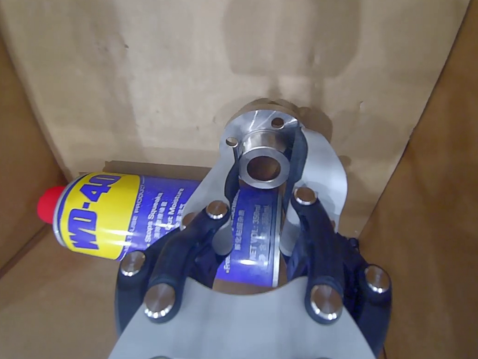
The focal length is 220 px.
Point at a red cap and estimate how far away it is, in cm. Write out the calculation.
Location: (48, 202)
Opposite edges: (42, 219), (54, 187)
Span in the image = √((54 − 42)² + (219 − 187)²) = 34 px
Real span ≈ 2.7 cm
Depth = focal length × real span ÷ span in the image = 220 × 2.7 ÷ 34 = 17.5 cm
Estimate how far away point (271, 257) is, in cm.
12.5
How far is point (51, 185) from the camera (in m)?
0.20
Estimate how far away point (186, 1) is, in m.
0.12
